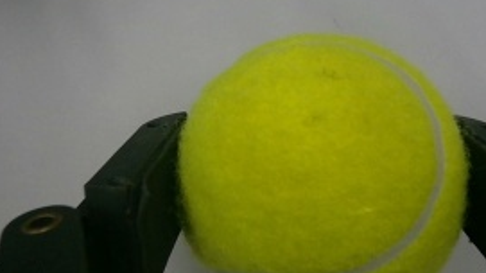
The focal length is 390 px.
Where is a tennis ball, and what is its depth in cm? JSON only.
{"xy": [323, 169], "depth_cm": 7.0}
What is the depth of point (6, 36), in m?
0.15
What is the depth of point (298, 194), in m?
0.07
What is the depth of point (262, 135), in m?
0.07
